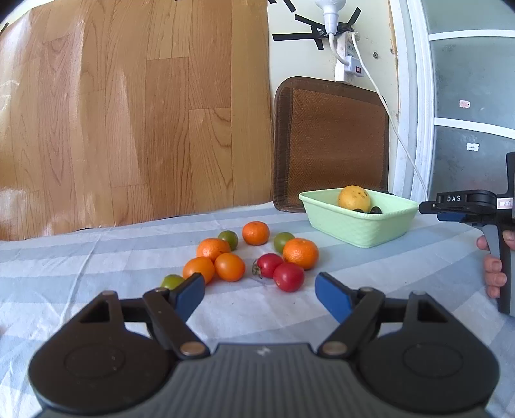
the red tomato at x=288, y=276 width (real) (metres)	0.030
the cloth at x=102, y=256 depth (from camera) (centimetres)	28.6
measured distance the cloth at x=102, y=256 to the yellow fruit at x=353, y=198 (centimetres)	42.2
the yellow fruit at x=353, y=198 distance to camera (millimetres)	411
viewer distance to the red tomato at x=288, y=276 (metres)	0.221
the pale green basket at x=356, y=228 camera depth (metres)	0.306
